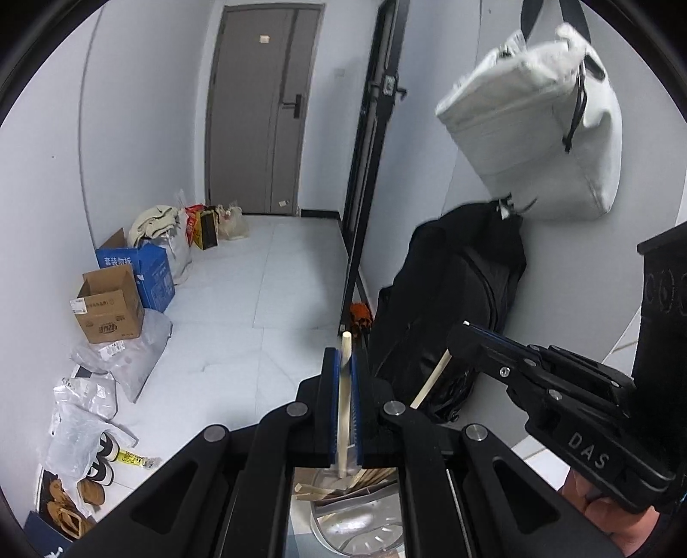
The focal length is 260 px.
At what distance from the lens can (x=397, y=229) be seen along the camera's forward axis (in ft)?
3.183

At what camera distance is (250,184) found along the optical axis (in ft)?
6.903

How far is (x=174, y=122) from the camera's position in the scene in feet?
4.196

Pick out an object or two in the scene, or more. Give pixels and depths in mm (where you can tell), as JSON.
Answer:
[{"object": "pale wooden chopstick", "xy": [344, 412]}, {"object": "white bag", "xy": [537, 129], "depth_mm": 157}, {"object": "black backpack", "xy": [451, 301], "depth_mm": 364}, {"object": "grey utensil holder", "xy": [344, 537]}, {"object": "grey door", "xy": [262, 107], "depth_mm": 1706}]

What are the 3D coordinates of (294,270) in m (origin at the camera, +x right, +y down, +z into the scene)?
(-0.293, -0.135, 1.569)

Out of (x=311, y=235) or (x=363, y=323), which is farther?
(x=311, y=235)

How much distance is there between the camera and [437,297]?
1.293 feet

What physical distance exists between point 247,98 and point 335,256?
1.544 metres

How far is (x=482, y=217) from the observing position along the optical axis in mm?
372

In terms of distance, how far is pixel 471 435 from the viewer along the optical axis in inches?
2.42

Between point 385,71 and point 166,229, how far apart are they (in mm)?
1123

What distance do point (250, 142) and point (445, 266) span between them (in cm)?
214.8

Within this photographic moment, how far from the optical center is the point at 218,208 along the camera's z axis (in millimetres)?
1678

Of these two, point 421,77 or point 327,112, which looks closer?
point 421,77

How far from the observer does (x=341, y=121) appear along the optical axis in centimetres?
186.2

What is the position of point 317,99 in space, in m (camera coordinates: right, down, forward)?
(-0.212, -1.572, 1.725)

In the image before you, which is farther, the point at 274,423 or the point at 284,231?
the point at 284,231

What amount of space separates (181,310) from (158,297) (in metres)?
0.141
